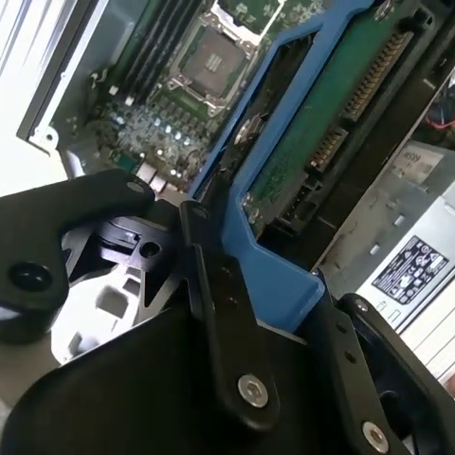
In reality, the square chip at (214, 65) is 6.0cm wide.
